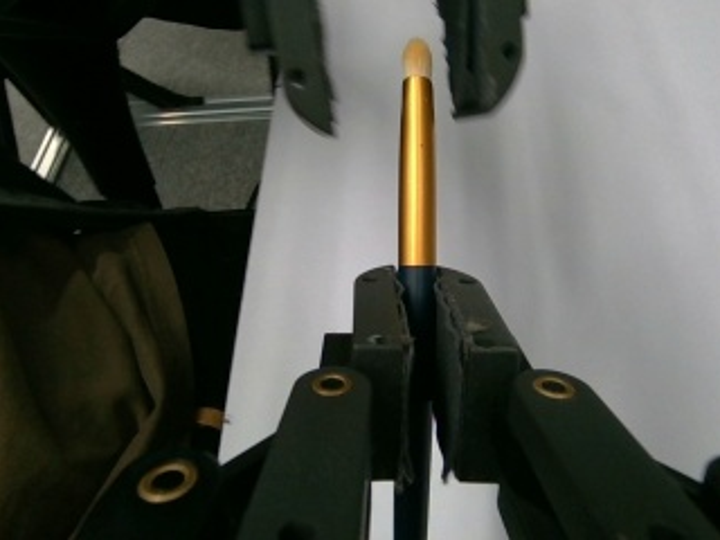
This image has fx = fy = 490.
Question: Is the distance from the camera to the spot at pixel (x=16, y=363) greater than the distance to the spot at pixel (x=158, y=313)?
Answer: no

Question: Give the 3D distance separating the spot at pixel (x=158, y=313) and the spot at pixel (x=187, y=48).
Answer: approx. 1.253 m

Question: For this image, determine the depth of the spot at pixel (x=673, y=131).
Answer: approx. 0.253 m

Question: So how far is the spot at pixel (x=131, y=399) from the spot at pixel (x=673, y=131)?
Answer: approx. 0.341 m

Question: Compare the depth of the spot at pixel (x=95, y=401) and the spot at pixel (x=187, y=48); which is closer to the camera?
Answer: the spot at pixel (x=95, y=401)

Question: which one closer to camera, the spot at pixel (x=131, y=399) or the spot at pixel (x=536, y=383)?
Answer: the spot at pixel (x=536, y=383)

